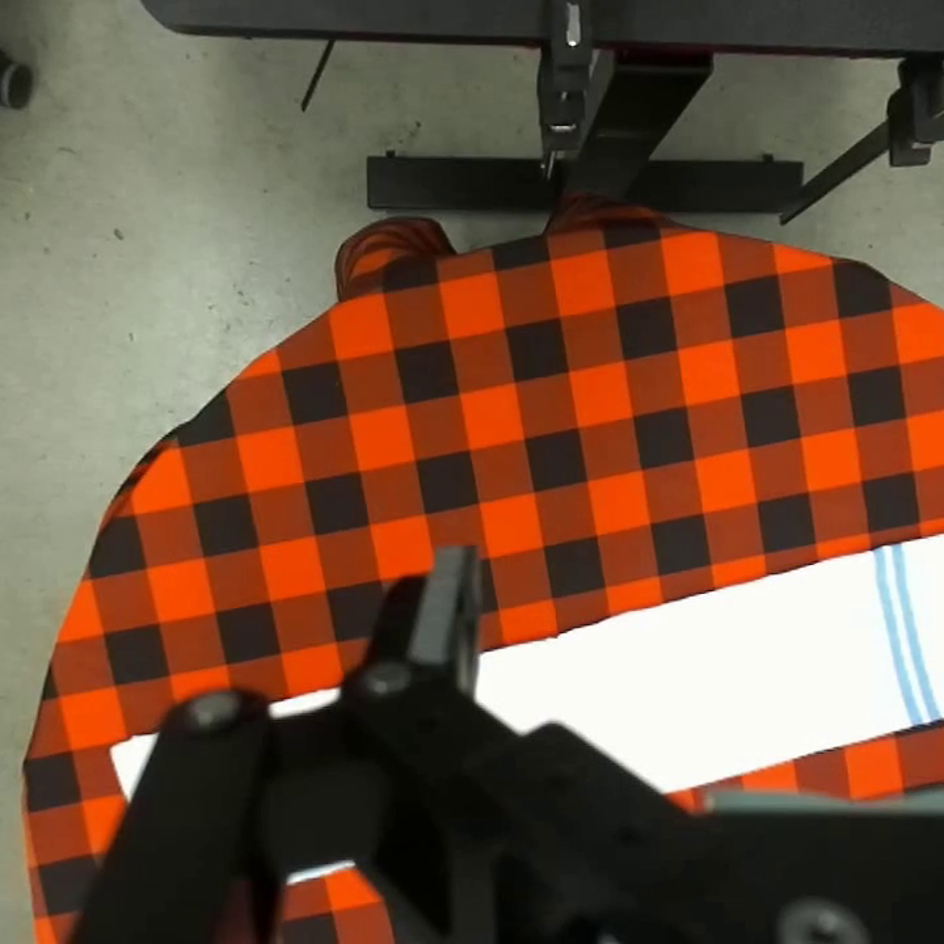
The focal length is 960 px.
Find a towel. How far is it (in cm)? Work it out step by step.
Position in the image: (753, 657)
Endpoints: (728, 587), (774, 765)
Size in pixels = sqrt((774 - 728)^2 + (765 - 587)^2) = 184 px
Physical size ≈ 14.4 cm
Depth = focal length * physical size / size in pixels = 960 * 14.4 / 184 = 75.1 cm
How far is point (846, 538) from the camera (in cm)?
73.5
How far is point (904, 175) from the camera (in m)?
1.500
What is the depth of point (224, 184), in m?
1.439
